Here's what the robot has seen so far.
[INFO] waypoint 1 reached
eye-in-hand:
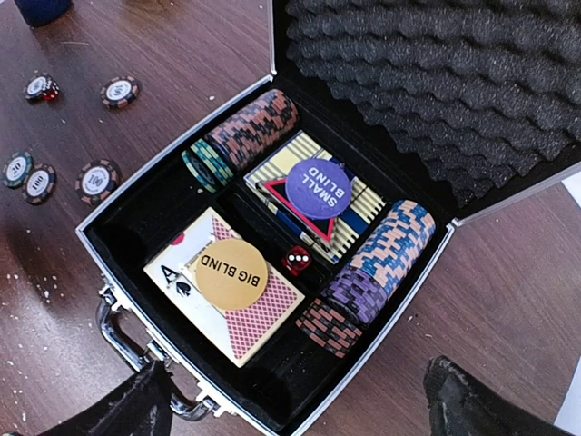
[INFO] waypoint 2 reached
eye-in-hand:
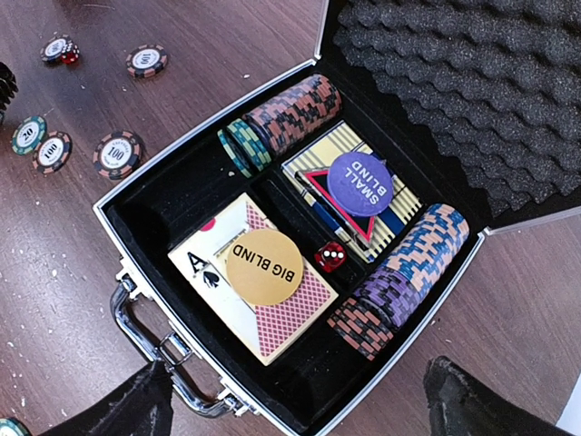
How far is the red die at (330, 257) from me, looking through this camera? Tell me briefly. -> Somewhere near 20.4 cm.
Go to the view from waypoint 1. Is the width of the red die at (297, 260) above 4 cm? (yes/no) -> No
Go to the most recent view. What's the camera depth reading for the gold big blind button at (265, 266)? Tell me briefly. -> 18.4 cm.
